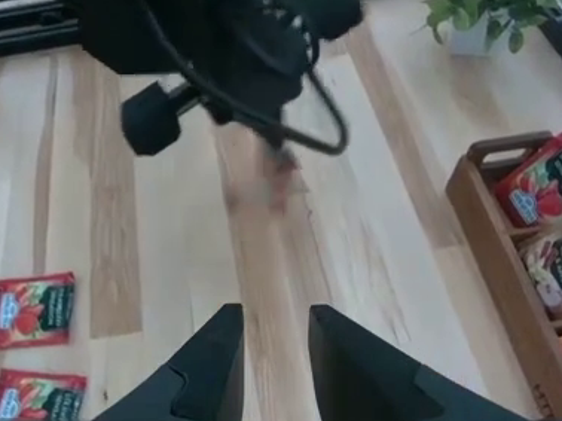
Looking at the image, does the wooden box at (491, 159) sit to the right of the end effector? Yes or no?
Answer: yes
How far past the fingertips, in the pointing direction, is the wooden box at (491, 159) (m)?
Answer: approximately 0.354 meters
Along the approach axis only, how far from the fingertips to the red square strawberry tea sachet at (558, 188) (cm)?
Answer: approximately 27.8 centimeters
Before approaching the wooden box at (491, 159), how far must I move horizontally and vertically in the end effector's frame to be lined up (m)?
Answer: 0.233 meters to the right / 0.034 meters down
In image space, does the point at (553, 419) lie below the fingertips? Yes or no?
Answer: yes
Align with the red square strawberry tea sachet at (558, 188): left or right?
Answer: right
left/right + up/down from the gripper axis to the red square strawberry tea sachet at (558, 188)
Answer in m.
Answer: 0.251 meters to the right / 0.041 meters down
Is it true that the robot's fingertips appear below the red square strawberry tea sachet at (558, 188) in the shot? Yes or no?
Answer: yes
